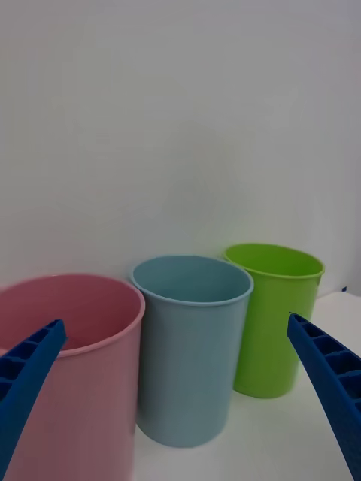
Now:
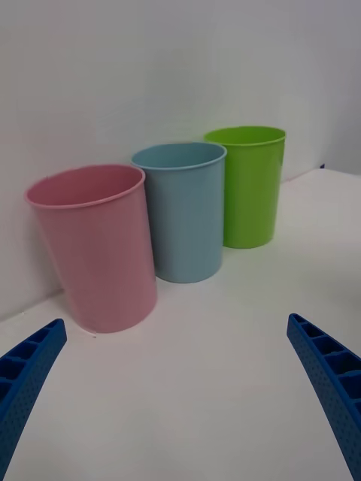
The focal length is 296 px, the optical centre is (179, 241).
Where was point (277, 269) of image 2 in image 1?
[302, 445]
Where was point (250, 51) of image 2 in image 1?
[284, 170]
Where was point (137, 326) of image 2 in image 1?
out of view
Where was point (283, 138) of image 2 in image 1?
[320, 274]
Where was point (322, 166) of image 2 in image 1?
[344, 289]
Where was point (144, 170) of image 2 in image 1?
[144, 295]
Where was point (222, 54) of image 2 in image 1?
[255, 169]
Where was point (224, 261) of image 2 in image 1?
[229, 416]
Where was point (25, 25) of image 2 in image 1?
[41, 113]
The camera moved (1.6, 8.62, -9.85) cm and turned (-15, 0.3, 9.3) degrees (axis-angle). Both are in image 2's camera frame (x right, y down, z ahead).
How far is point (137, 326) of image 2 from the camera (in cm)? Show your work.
Match in image 1: out of view, so can't triangulate
Depth by eye ≈ 47.0 cm
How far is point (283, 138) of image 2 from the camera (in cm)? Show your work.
Match in image 1: (320, 274)
Lens distortion: small
Corrected for the turn = (320, 274) rotated by (15, -0.3, -9.3) degrees = (317, 173)
Parallax in y = 173 - 138 = 35 px
Pixels from centre = 173 - 241 = -68 px
Depth = (focal length · move down - pixels from centre · move ahead) / parallax = (296 · 8.62 - (-68) · (-9.85)) / 35 = (2551.52 - 669.8) / 35 = 1881.72 / 35 = 53.8 cm
